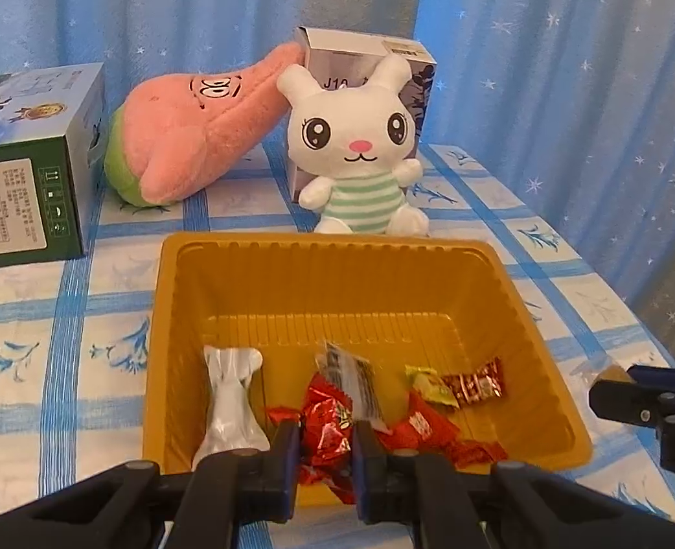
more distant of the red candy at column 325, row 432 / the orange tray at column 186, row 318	The orange tray
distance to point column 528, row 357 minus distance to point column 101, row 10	-0.26 m
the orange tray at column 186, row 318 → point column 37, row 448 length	0.14 m
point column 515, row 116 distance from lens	0.74 m
